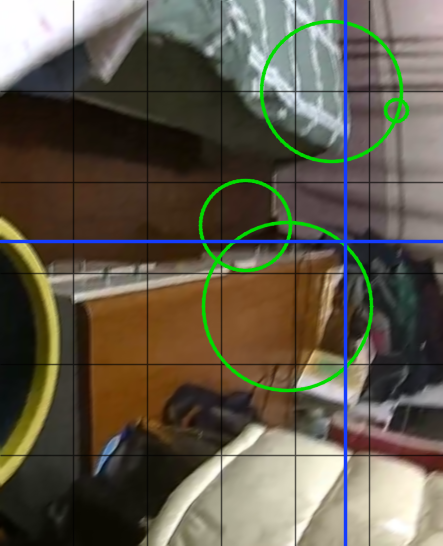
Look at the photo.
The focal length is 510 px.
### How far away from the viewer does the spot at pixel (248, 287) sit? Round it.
The estimated depth of the spot at pixel (248, 287) from the camera is 1.2 m.

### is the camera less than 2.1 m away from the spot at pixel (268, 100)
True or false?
true

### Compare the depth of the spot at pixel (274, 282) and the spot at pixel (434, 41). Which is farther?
Between the spot at pixel (274, 282) and the spot at pixel (434, 41), the greater distance from the camera belongs to the spot at pixel (434, 41).

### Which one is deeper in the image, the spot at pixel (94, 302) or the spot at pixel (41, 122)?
Out of the spot at pixel (41, 122) and the spot at pixel (94, 302), the one further from the camera is the spot at pixel (41, 122).

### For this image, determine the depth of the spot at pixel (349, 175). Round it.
The depth of the spot at pixel (349, 175) is 2.9 m.

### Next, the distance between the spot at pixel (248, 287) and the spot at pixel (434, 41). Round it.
The direct distance between the spot at pixel (248, 287) and the spot at pixel (434, 41) works out to 2.3 m.

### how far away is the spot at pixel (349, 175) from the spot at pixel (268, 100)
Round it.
The Euclidean distance from the spot at pixel (268, 100) to the spot at pixel (349, 175) measures 1.7 m.

